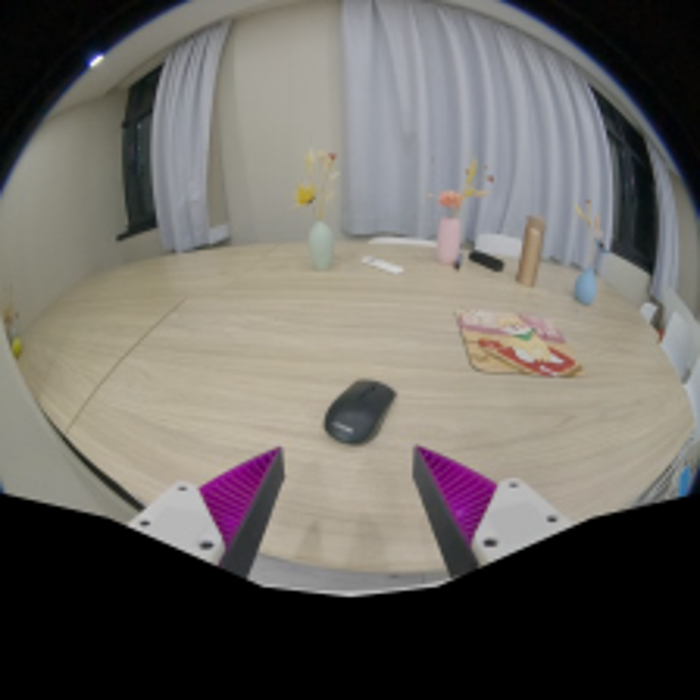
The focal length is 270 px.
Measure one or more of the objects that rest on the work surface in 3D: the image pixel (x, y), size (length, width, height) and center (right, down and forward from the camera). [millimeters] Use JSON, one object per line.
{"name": "black computer mouse", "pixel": [357, 414], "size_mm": [88, 53, 30], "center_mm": [13, 76, 317]}

